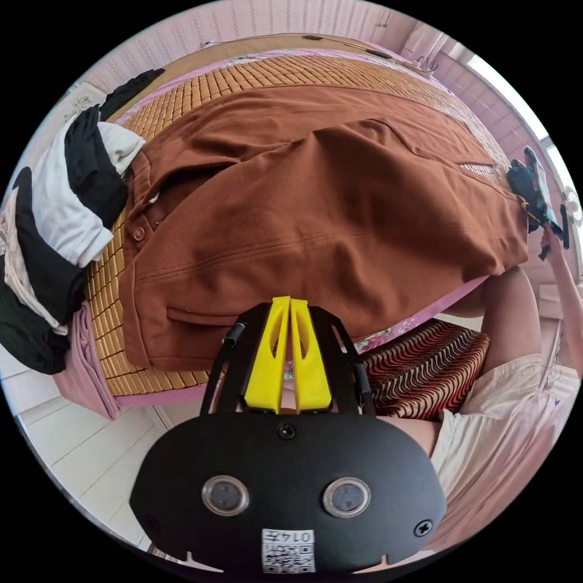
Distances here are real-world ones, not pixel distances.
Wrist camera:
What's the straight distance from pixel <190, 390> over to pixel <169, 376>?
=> About 3.8 centimetres, straight-line.
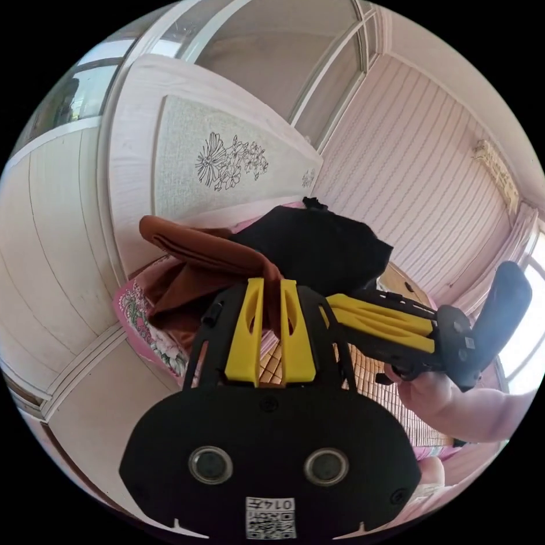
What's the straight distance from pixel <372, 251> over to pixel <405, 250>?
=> About 208.0 centimetres, straight-line.
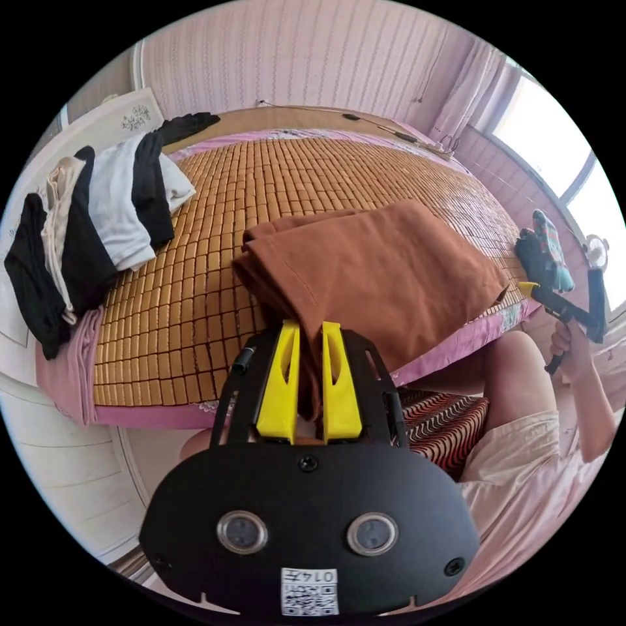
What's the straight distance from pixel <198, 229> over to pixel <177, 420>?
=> About 34.9 centimetres, straight-line.
